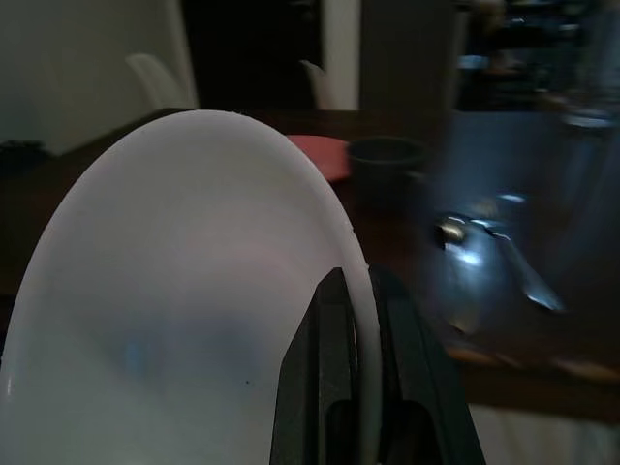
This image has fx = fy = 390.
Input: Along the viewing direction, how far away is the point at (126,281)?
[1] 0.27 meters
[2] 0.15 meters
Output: 2
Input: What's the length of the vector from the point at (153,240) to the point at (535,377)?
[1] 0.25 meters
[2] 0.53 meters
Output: 1
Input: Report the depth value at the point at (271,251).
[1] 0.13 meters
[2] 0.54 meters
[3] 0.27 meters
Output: 1
